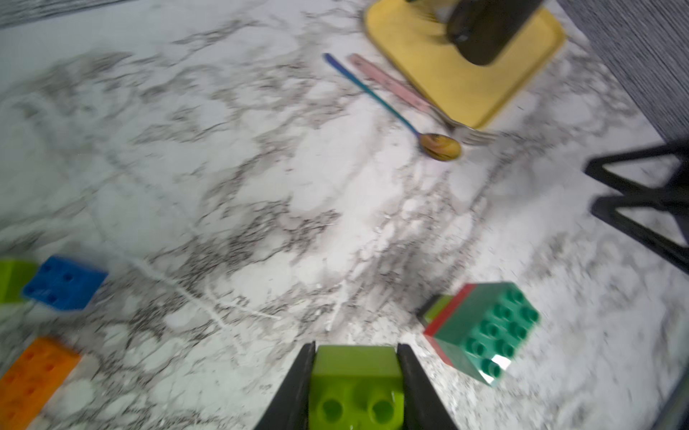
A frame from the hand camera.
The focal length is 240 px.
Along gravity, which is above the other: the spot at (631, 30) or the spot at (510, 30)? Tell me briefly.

Of the spot at (631, 30) and the spot at (510, 30), the spot at (510, 30) is higher.

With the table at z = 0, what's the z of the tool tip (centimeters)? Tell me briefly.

To bring its tips level with the table, the hand must descend 14.1 centimeters.

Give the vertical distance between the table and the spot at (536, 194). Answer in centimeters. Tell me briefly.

Relative to the table, the height of the spot at (536, 194) is 0.0 centimeters.

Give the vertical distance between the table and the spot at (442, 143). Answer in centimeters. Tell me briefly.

Relative to the table, the height of the spot at (442, 143) is 1.5 centimeters.

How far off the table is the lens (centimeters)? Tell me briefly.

The camera is 24.3 centimeters above the table.

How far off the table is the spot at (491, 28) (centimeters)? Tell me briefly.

Measured up from the table, the spot at (491, 28) is at 4.0 centimeters.

